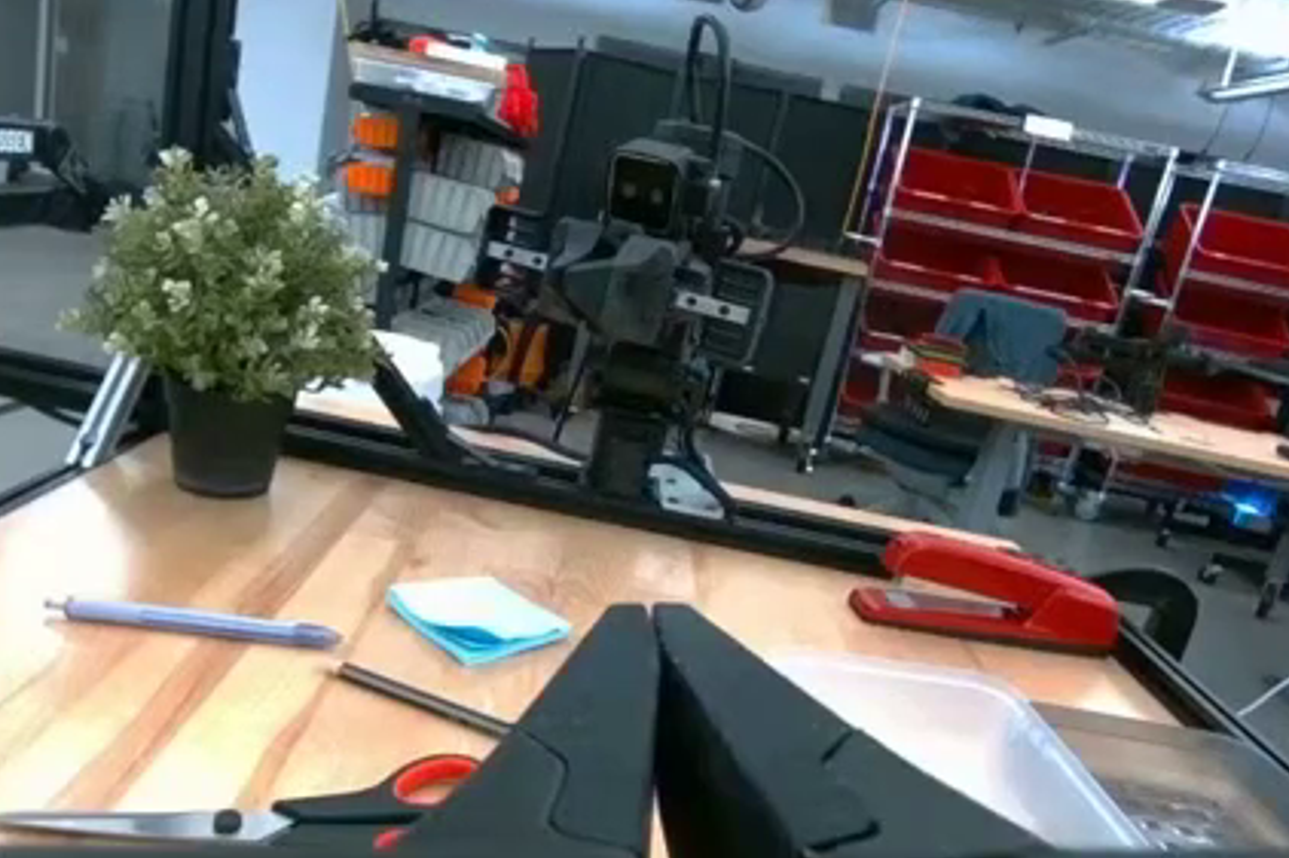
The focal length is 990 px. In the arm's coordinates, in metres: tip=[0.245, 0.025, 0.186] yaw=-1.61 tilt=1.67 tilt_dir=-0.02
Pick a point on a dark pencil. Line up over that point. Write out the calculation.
Dark pencil: pixel (377, 682)
Spot straight below the gripper: below the picture
Offset right in the picture ≈ -0.059 m
Offset up in the picture ≈ 0.325 m
Picture right, in the arm's axes = (cos(yaw), sin(yaw)) = (cos(-1.61), sin(-1.61)) = (-0.039, -0.999)
Picture up, in the arm's axes = (-sin(yaw), cos(yaw)) = (0.999, -0.039)
Move = offset right × picture right + offset up × picture up = -0.059 × (-0.039, -0.999) + 0.325 × (0.999, -0.039) = (0.327, 0.046) m
Goal = tip + move = (0.245, 0.025) + (0.327, 0.046) = (0.572, 0.071) m
Length of the move = √(0.327² + 0.046²) = 0.330 m
Lined up before the move (within 0.02 m)? 0.330 ≥ 0.02, so no
